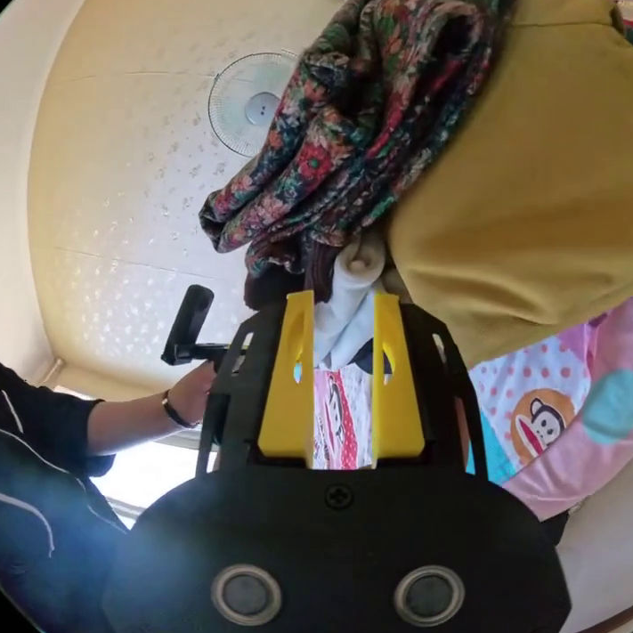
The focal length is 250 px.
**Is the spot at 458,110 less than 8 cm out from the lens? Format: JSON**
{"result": false}

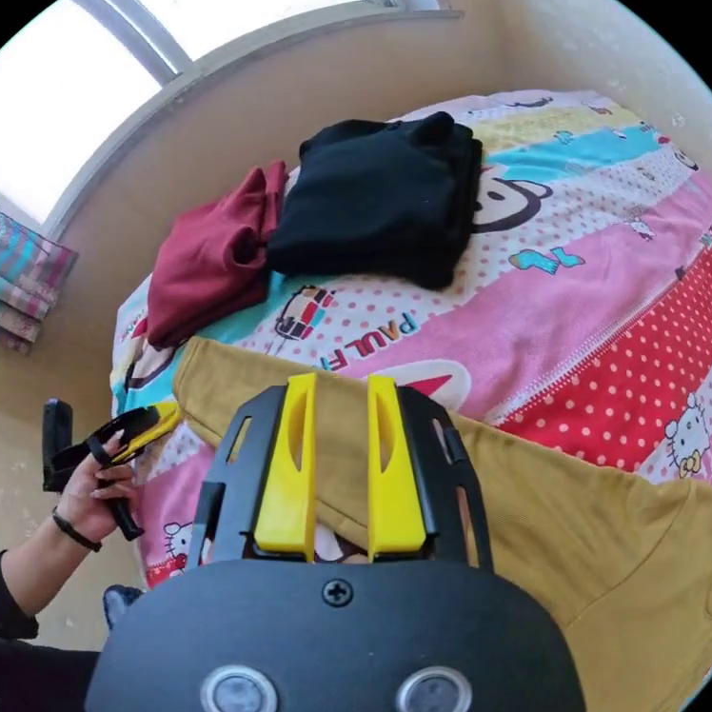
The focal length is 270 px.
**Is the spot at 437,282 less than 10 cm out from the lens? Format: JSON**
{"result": false}

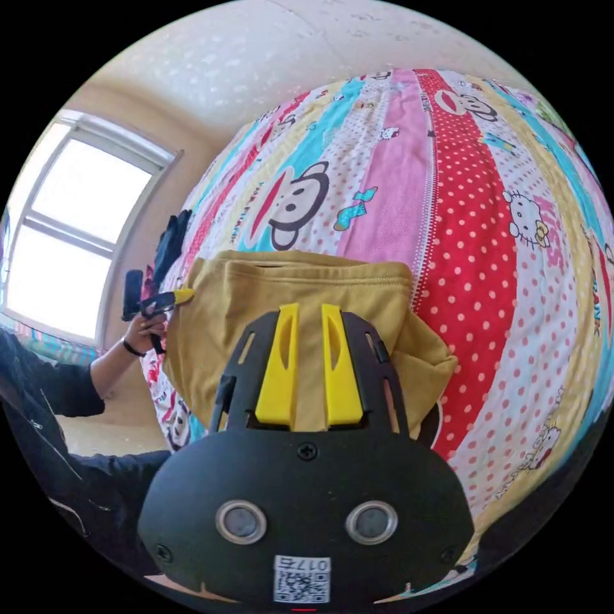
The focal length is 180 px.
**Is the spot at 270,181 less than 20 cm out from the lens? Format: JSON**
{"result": false}

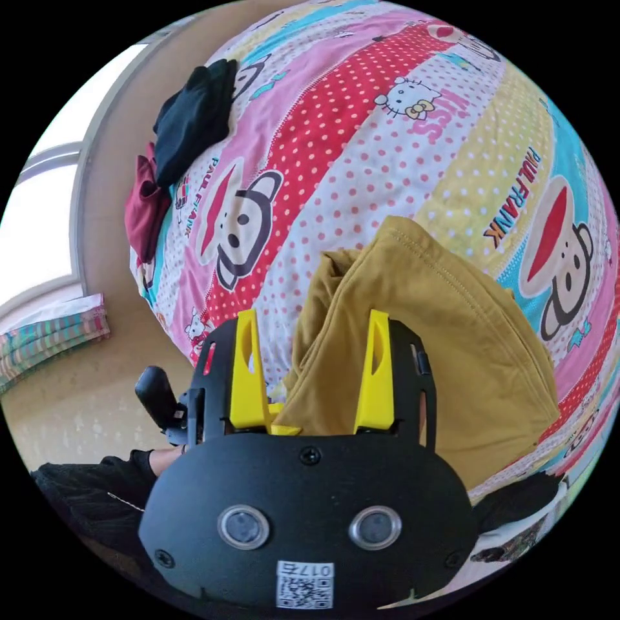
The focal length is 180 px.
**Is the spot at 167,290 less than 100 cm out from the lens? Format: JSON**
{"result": true}

